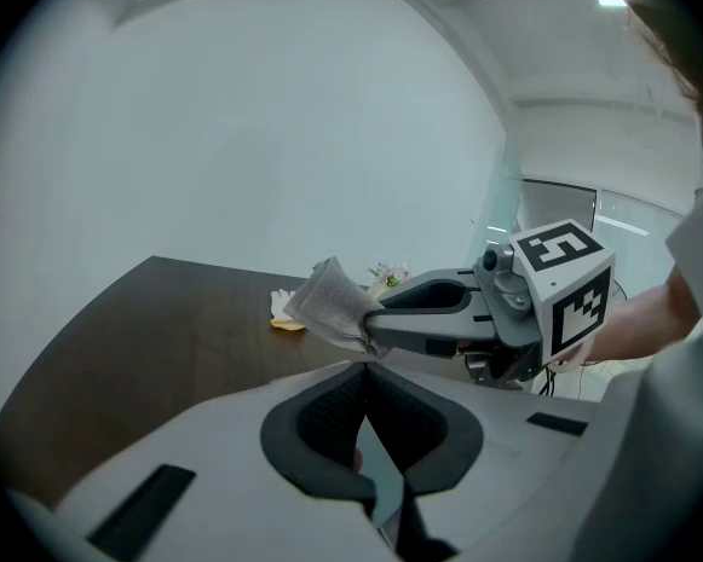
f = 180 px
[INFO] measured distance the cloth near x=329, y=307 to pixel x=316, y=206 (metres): 0.657
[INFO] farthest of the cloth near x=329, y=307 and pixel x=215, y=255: pixel x=215, y=255
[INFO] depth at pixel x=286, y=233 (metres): 0.681
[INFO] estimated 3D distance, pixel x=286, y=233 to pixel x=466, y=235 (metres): 1.377
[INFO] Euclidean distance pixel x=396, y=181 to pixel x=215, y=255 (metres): 0.864
